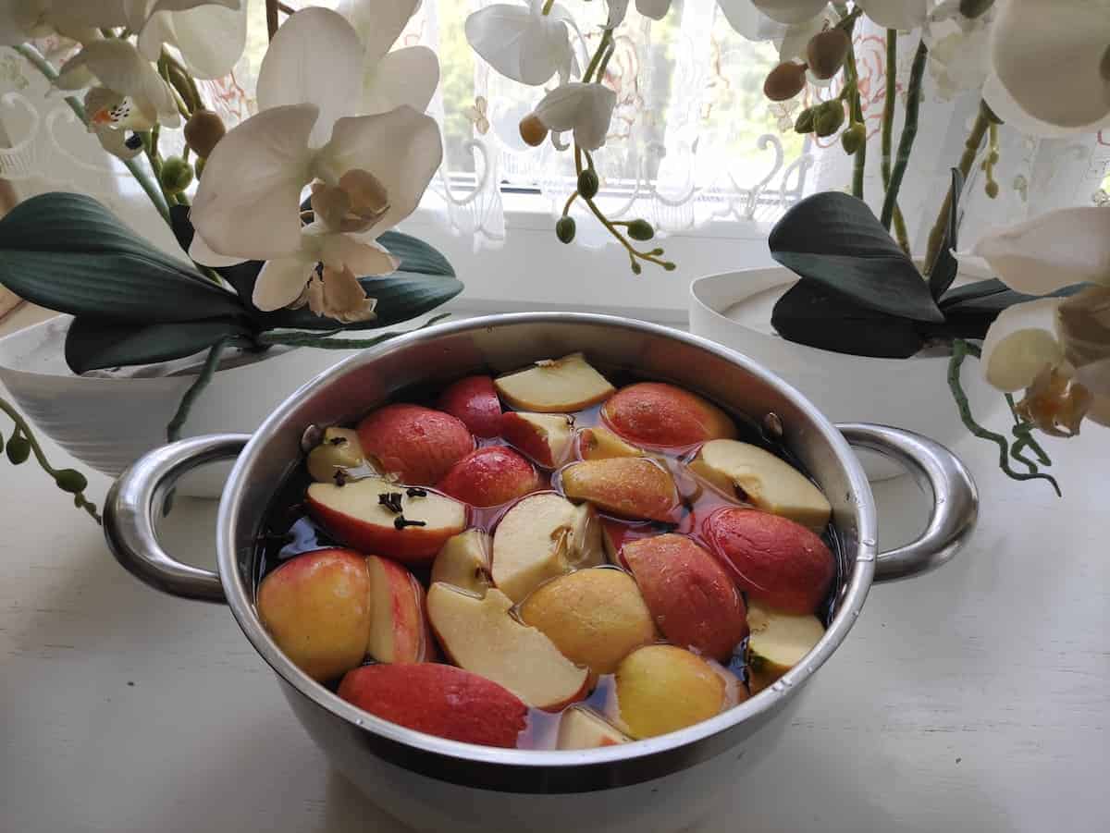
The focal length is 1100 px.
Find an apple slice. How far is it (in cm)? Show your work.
Position in the image: (438, 703)
Endpoints: (343, 680), (525, 722)
Size in the image = √((525 − 343)² + (722 − 680)²) = 187 px
Physical size ≈ 6.5 cm
Depth = focal length × physical size / size in the image = 1100 × 6.5 / 187 = 38.2 cm
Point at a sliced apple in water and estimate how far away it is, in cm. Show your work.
Position in the image: (503, 647)
Endpoints: (427, 594), (578, 698)
Size in the image = √((578 − 427)² + (698 − 594)²) = 183 px
Physical size ≈ 7.0 cm
Depth = focal length × physical size / size in the image = 1100 × 7.0 / 183 = 42.1 cm
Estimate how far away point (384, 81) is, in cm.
40.2
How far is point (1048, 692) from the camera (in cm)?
51.7
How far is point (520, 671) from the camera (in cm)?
41.2
